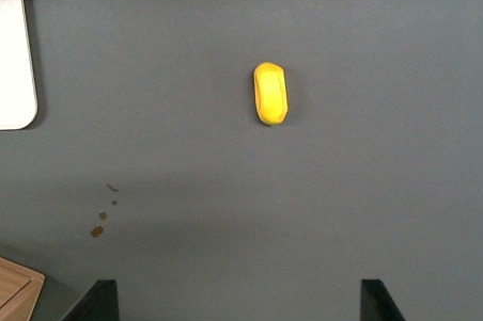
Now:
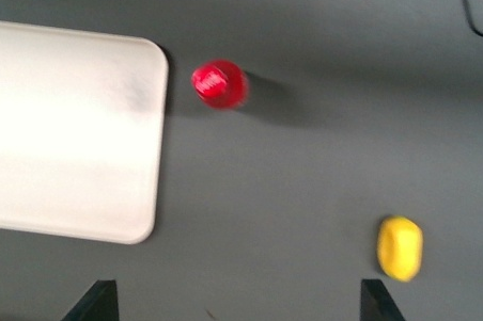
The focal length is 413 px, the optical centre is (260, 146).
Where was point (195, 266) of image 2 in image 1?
[86, 143]
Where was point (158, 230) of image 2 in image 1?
[43, 112]
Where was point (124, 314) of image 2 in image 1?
[32, 199]
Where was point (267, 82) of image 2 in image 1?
out of view
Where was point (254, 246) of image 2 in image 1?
[137, 116]
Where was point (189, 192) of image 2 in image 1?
[66, 72]
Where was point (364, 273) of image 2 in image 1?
[245, 124]
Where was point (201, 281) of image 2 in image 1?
[95, 156]
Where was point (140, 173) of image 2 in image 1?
[15, 61]
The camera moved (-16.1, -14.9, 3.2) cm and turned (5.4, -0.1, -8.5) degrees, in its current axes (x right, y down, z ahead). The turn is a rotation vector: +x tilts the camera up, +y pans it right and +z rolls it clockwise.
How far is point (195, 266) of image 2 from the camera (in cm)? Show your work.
Match in image 1: (86, 143)
Lens distortion: small
With the camera's turn undone = (86, 143) rotated by (-5.4, 0.1, 8.5) degrees = (86, 156)
Parallax in y = 156 − 266 = -110 px
Pixels from centre = 156 − 146 = 10 px
Depth = (focal length × move down − pixels from centre × move ahead) / parallax = (413 × (-14.9) − 10 × 3.2) / (-110) = (-6153.7 − 32) / (-110) = -6185.7 / (-110) = 56.2 cm
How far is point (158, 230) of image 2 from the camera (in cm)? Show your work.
Match in image 1: (43, 112)
Lens distortion: small
With the camera's turn undone = (43, 112) rotated by (-5.4, 0.1, 8.5) degrees = (50, 120)
Parallax in y = 120 − 230 = -110 px
Pixels from centre = 120 − 146 = -26 px
Depth = (focal length × move down − pixels from centre × move ahead) / parallax = (413 × (-14.9) − (-26) × 3.2) / (-110) = (-6153.7 − (-83.2)) / (-110) = -6070.5 / (-110) = 55.2 cm
